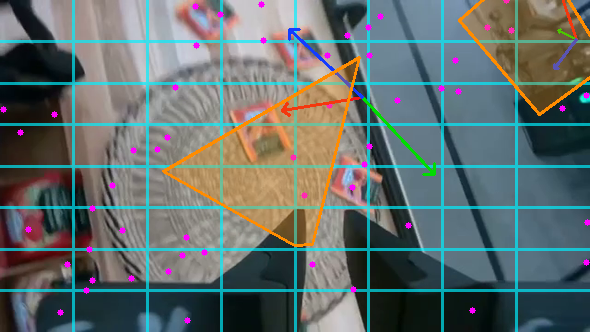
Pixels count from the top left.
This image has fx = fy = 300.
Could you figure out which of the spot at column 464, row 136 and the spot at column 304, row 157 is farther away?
The spot at column 464, row 136.
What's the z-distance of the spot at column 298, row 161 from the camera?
0.432 metres.
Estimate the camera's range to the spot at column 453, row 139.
2.031 metres.
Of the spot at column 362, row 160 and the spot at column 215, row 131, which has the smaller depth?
The spot at column 215, row 131.
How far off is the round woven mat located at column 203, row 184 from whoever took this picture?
0.369 metres.
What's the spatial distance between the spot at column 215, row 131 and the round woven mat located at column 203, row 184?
0.073 metres.
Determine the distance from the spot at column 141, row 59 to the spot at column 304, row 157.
0.251 metres.
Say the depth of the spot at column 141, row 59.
0.380 metres.
